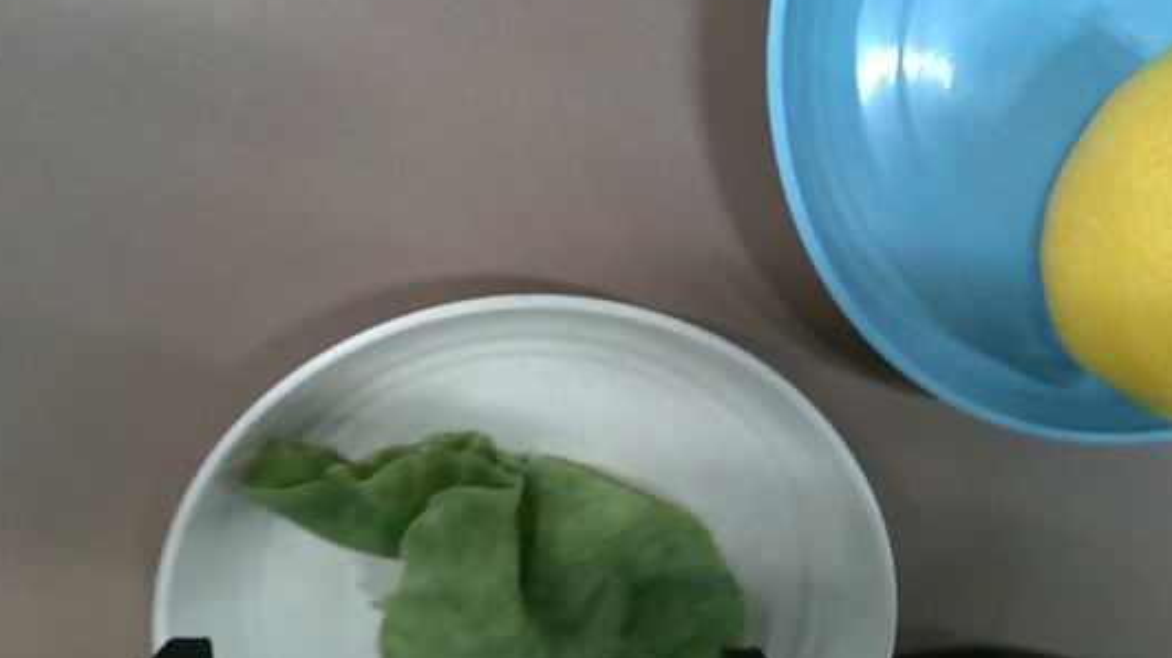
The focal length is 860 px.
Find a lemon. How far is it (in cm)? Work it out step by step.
Position in the image: (1128, 252)
Endpoints: (1131, 78), (1131, 398)
Size in pixels = 398 - 78 = 320 px
True size ≈ 7.4 cm
Distance = focal length · true size / size in pixels = 860 · 7.4 / 320 = 19.9 cm
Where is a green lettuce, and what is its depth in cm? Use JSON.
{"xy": [566, 608], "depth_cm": 24.0}
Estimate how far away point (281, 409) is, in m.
0.211
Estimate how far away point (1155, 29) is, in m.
0.206
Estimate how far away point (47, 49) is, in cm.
20.5
